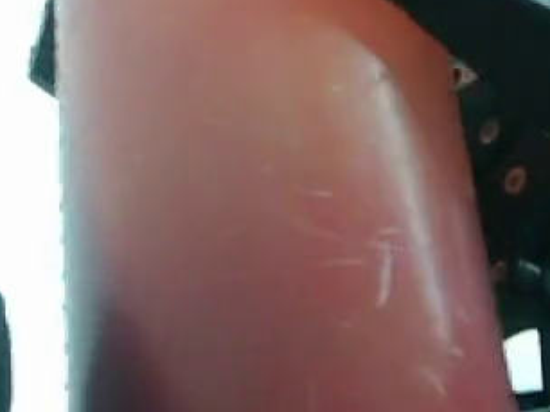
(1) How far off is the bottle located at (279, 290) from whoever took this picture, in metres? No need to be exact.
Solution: Approximately 0.10 metres.
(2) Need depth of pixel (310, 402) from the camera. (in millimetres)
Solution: Approximately 100 millimetres.
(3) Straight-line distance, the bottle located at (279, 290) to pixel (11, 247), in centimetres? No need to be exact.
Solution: Approximately 27 centimetres.
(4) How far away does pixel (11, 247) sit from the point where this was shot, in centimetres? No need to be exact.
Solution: Approximately 35 centimetres.
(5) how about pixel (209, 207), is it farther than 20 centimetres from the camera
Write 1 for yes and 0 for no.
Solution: 0
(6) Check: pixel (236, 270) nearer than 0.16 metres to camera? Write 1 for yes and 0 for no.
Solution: 1
